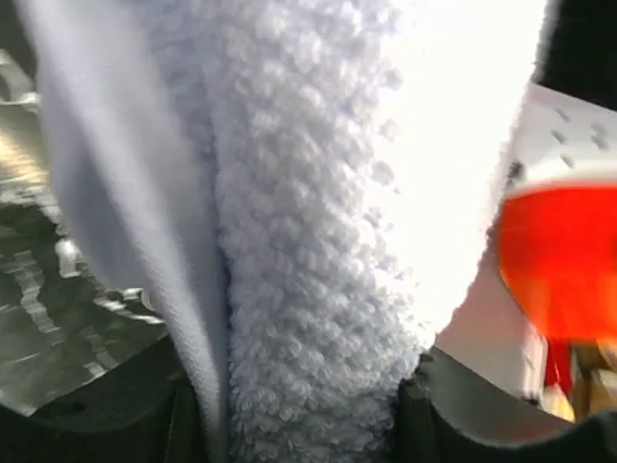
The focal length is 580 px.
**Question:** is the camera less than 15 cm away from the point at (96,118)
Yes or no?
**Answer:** Yes.

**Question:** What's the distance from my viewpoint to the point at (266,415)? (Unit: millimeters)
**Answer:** The camera is 93 mm from the point at (266,415).

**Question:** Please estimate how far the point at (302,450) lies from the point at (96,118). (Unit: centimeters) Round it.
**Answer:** It's about 6 cm.

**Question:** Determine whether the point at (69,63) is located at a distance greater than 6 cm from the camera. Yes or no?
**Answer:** Yes.

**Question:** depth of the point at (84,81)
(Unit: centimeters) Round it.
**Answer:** Maybe 8 cm.

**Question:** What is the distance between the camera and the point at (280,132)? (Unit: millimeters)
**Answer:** Estimated at 80 mm.

